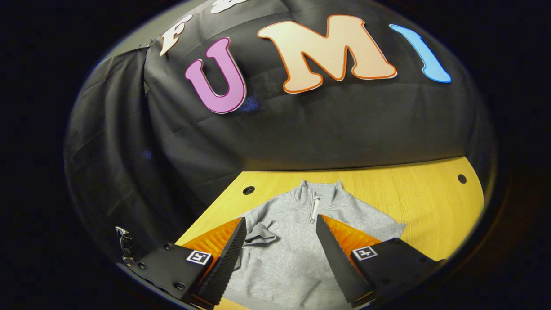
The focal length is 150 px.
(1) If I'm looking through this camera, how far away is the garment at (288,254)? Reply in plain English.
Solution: Its depth is about 26.6 cm.
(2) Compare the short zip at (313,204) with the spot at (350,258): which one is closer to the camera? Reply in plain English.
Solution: It's the spot at (350,258).
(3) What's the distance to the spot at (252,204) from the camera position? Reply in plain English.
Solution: About 51.2 cm from the camera.
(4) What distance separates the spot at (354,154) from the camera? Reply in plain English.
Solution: Depth: 44.7 cm.
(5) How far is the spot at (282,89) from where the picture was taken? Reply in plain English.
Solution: 42.2 cm from the camera.
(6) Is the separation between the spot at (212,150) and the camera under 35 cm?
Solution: No
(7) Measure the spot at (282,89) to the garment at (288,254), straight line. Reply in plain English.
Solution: Roughly 52.7 cm in a straight line.
